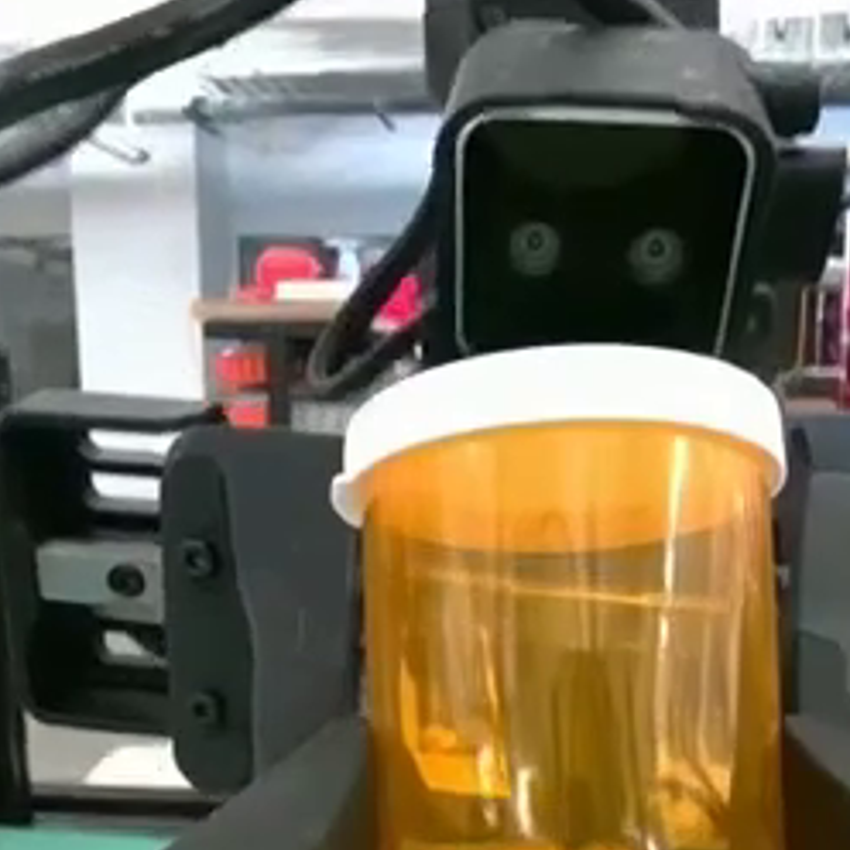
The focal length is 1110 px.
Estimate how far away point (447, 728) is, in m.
0.091
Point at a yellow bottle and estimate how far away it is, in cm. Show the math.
Position in the image: (560, 481)
Edge pixels: (375, 765), (776, 754)
Apparent size = sqrt((776 - 375)^2 + (765 - 754)^2) = 401 px
Actual size ≈ 3.4 cm
Depth = focal length * actual size / apparent size = 1110 * 3.4 / 401 = 9.4 cm
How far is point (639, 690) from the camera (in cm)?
8.8
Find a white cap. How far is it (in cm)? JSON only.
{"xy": [580, 382], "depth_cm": 9.1}
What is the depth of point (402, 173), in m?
5.165
